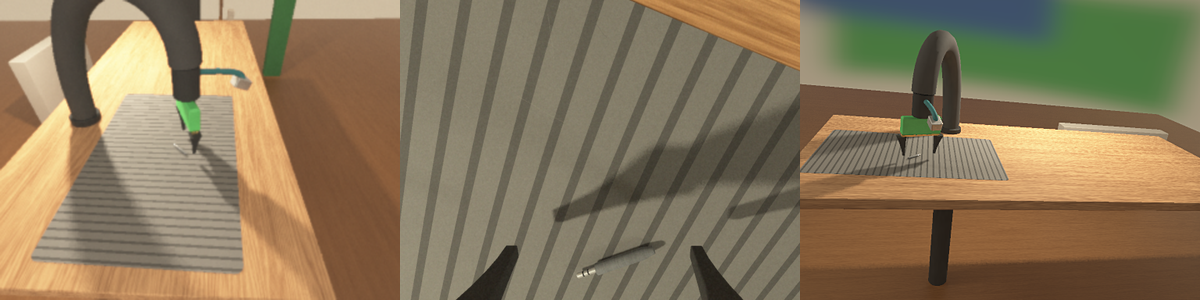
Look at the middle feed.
quick one: wrist camera frame, up or down for the fingers to point at the plug
Answer:
Down, in its own frame.
gripper pushed 3 cm where it points... still short of the plug? True or false?
Answer:
False
how far is the plug off the gripper centerline, left or right? No need to be exact.
Answer:
Probably 1 cm to the right.
